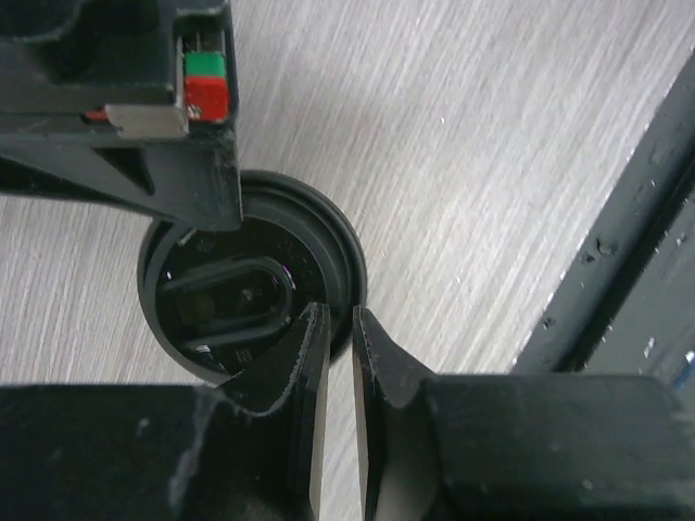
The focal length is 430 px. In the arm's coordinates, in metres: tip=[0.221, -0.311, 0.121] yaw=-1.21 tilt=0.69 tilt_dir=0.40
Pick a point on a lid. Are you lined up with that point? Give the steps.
Lid: at (244, 287)
Going straight down, the gripper lands at: (339, 309)
Offset right in the picture ≈ -0.035 m
Offset up in the picture ≈ 0.008 m
Picture right, in the arm's axes = (cos(yaw), sin(yaw)) = (cos(-1.21), sin(-1.21)) = (0.353, -0.936)
Picture up, in the arm's axes = (-sin(yaw), cos(yaw)) = (0.936, 0.353)
Move = offset right · picture right + offset up · picture up = -0.035 · (0.353, -0.936) + 0.008 · (0.936, 0.353) = (-0.005, 0.036) m
New position = tip + move = (0.221, -0.311) + (-0.005, 0.036) = (0.216, -0.275) m
Distance to move = √((-0.005)² + 0.036²) = 0.036 m
Lined up (within 0.02 m)? 0.036 ≥ 0.02, so no
